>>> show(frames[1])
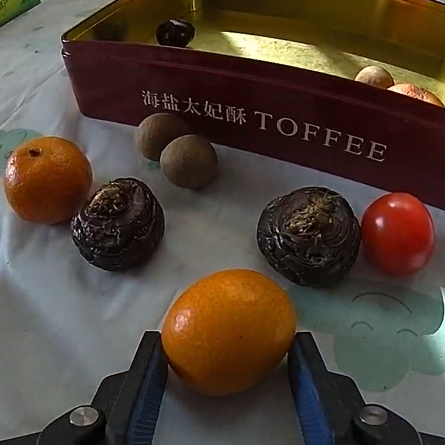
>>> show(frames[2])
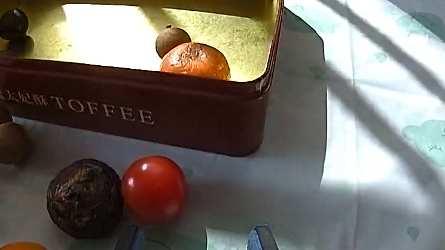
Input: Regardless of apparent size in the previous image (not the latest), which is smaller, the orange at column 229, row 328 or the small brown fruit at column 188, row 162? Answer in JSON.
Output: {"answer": "small brown fruit"}
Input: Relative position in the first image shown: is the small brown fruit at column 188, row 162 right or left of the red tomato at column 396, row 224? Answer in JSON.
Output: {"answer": "left"}
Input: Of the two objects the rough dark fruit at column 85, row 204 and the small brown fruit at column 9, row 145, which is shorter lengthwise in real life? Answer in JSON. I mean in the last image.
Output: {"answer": "small brown fruit"}
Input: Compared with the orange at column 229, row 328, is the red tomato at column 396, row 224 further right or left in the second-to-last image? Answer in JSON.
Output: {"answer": "right"}
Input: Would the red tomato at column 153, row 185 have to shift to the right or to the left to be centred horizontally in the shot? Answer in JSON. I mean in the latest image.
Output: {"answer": "right"}
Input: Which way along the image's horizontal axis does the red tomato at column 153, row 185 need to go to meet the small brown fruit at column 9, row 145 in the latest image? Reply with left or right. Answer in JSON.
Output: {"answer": "left"}
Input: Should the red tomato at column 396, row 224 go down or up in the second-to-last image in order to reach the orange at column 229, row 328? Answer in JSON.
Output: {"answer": "down"}
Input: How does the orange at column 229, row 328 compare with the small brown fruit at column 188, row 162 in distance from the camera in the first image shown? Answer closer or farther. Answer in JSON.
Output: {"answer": "closer"}
